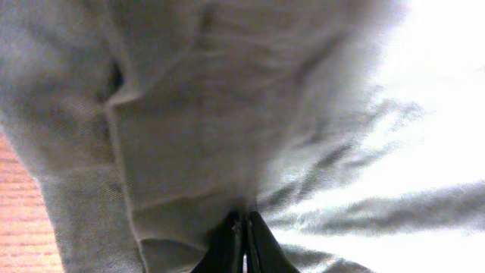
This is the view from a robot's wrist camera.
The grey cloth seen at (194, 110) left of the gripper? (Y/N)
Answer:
Y
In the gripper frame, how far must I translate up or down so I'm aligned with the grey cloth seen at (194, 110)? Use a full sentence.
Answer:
In the gripper frame, the grey cloth seen at (194, 110)'s up/down displacement from the approach line is 44 mm up.
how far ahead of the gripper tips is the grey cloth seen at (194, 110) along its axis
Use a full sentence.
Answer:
The gripper's remaining advance to be level with the grey cloth seen at (194, 110) is 6 mm.
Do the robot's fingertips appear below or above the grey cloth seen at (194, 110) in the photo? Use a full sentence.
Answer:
In the photo, the robot's fingertips are below the grey cloth seen at (194, 110).
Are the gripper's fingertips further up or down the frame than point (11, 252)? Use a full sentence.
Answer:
The gripper's fingertips are further up in the frame.
